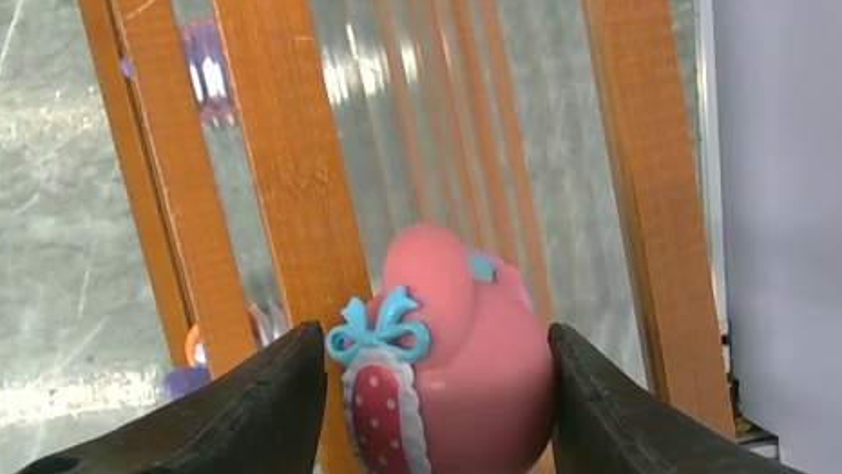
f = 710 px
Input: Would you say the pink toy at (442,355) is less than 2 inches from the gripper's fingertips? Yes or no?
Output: yes
